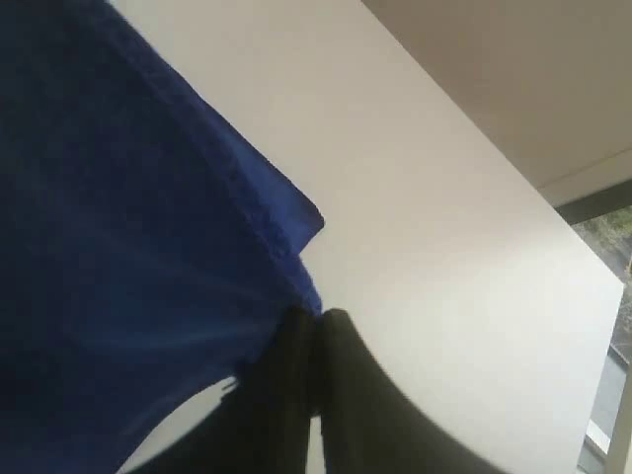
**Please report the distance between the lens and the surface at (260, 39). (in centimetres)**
approx. 48.3 centimetres

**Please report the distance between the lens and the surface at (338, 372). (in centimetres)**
approx. 8.6 centimetres

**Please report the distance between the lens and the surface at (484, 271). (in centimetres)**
approx. 51.8 centimetres

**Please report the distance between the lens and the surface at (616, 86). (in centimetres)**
approx. 84.5 centimetres

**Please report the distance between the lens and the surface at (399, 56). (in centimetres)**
approx. 57.3 centimetres

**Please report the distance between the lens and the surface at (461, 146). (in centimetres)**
approx. 57.1 centimetres

